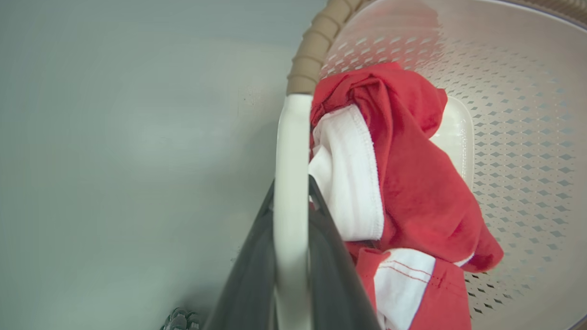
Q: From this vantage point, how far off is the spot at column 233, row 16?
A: 22.6 cm
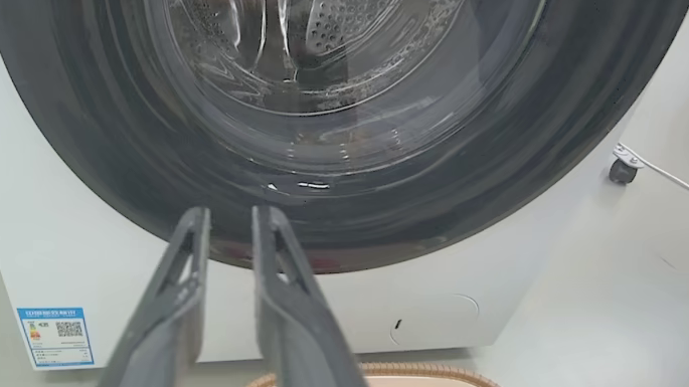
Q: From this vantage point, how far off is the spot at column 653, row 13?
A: 41.9 cm
